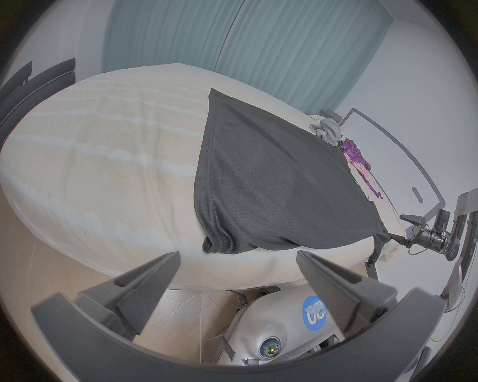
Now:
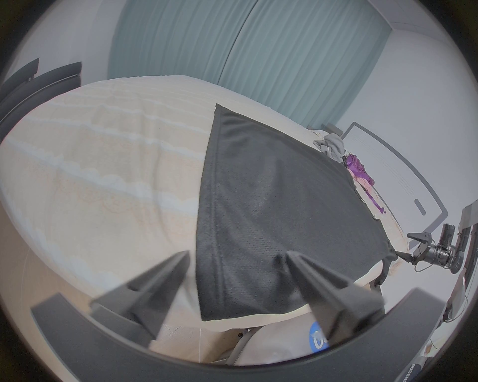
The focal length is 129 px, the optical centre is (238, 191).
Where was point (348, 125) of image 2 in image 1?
[347, 111]
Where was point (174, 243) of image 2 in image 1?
[171, 197]
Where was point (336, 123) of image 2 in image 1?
[335, 109]
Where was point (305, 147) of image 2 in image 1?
[299, 130]
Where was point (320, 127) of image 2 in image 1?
[319, 113]
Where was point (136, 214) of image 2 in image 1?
[141, 176]
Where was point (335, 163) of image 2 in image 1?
[330, 146]
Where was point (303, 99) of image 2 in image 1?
[301, 85]
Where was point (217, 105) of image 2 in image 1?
[212, 89]
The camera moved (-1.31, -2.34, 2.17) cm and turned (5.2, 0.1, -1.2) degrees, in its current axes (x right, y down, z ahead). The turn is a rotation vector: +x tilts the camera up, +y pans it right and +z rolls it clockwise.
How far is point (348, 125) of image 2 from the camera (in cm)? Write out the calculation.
Same point in image 1: (347, 111)
Lens distortion: too large to triangulate
Depth: about 131.3 cm
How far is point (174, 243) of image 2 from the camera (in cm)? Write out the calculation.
Same point in image 1: (171, 197)
Lens distortion: too large to triangulate
Depth: about 8.2 cm
